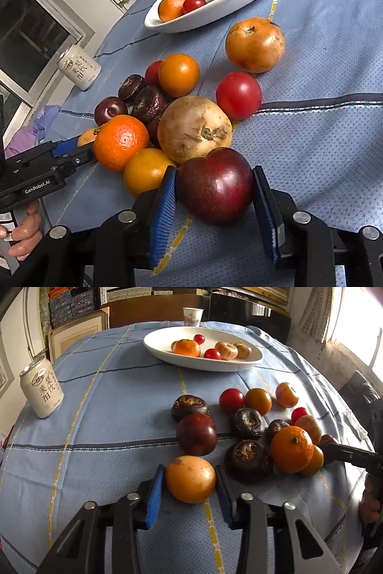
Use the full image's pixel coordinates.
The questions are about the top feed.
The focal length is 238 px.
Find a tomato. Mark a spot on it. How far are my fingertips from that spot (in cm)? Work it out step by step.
Where the fingertips would meet: at (217, 178), depth ≈ 12.9 cm
Tomato: at (237, 94), depth ≈ 14.8 cm
Forward = object depth − fingertip depth = 14.8 − 12.9 = 1.9 cm
Right of the fingertips ≈ 1.3 cm
Down from the fingertips ≈ -4.8 cm
Distance = √(forward² + right² + down²) = √(1.9² + 1.3² + (-4.8)²) = 5.3 cm
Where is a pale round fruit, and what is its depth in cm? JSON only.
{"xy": [194, 129], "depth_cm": 13.4}
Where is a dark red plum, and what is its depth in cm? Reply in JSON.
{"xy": [216, 183], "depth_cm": 10.3}
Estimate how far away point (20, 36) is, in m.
1.035
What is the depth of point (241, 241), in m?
0.108
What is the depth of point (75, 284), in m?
0.051
